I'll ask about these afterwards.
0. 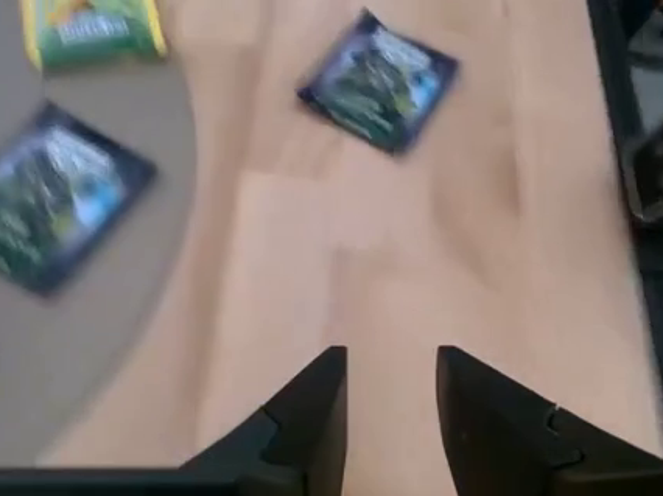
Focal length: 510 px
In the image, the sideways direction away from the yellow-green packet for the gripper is right.
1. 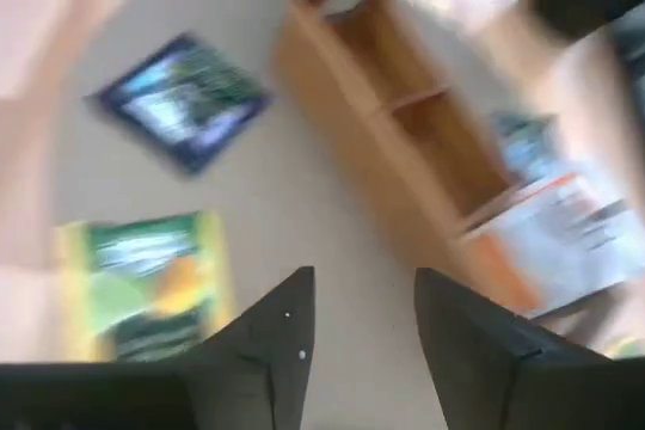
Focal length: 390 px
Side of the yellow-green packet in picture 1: left.
